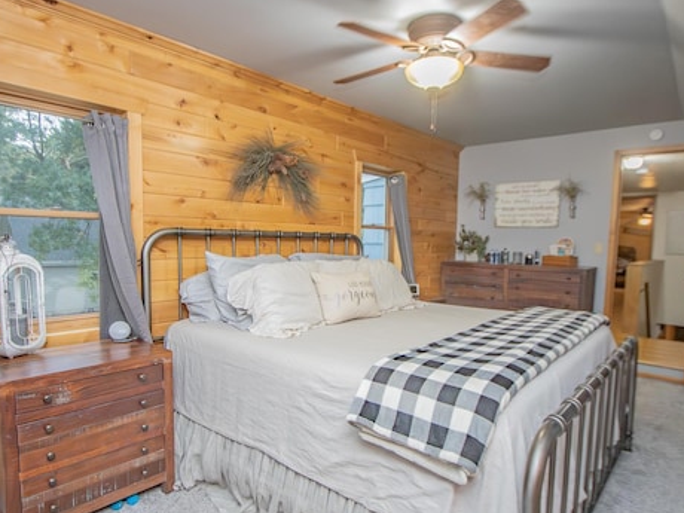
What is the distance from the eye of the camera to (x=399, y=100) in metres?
3.55

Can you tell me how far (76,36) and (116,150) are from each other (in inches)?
22.8

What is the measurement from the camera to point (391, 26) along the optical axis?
2.33 m

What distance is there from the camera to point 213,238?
2.79 meters

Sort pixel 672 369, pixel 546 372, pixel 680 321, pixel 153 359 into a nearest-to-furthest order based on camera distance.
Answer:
pixel 546 372
pixel 153 359
pixel 672 369
pixel 680 321

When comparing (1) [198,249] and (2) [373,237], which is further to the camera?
(2) [373,237]

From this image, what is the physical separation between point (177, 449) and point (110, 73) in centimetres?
205

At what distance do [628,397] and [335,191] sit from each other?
251cm

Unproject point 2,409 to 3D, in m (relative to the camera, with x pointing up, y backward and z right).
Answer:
(-0.57, -1.58, -1.27)

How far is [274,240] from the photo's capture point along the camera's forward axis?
315 cm

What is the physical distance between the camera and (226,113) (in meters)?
2.84

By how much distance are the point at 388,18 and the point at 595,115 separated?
2.54 metres

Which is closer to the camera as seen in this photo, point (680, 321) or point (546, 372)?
point (546, 372)

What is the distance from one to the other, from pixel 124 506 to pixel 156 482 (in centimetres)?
16

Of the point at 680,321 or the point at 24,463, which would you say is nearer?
the point at 24,463

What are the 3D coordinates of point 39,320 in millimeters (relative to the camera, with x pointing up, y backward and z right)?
(-302, -2007, -1421)

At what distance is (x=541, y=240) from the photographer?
15.5 ft

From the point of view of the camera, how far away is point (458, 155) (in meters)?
5.18

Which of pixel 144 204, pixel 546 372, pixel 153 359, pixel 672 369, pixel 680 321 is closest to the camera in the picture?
pixel 546 372

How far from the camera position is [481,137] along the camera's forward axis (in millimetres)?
4711

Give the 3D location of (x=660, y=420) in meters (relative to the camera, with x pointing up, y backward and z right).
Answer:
(-1.19, -3.07, 2.32)

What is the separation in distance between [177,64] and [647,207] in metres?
6.95

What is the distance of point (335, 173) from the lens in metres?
3.60
